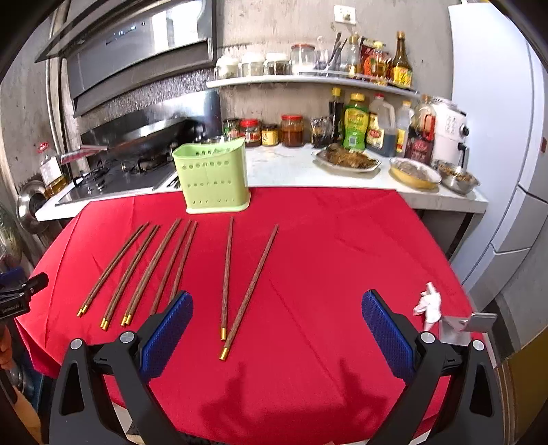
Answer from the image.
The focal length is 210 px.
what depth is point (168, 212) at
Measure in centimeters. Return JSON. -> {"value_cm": 44.3}
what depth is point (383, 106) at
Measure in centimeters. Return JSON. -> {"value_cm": 64.2}
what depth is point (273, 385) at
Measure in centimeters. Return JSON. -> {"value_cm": 18.2}
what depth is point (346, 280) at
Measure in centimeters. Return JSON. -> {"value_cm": 28.8}
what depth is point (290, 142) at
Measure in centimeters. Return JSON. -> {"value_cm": 76.9}
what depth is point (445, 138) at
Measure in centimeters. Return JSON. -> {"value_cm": 54.7}
